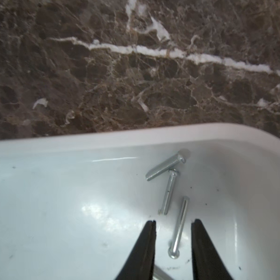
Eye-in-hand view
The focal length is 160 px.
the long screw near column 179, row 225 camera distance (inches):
4.8
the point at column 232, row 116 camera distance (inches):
4.4
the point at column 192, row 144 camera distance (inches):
4.6
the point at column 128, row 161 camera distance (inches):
5.0
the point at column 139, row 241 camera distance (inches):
3.0
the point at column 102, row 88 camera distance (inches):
5.2
